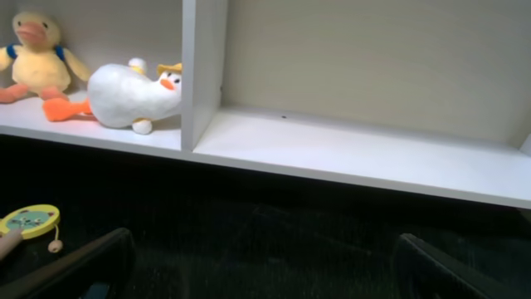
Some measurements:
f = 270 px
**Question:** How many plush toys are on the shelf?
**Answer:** Two plush toys

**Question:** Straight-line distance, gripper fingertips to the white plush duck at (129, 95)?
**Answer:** 28.0 centimeters

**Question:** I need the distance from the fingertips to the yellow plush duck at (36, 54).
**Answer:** 44.0 centimeters

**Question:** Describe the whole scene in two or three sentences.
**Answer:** A white shelf with a vertical divider stands above a dark surface, with a yellow plush duck and a white plush bird lying in its left compartment. The right compartment looks almost empty. At the lower left is a round yellow and green toy with a small bead on a string, and dark gripper fingers show at the bottom edge.

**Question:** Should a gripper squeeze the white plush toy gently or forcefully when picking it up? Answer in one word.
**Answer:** Gently

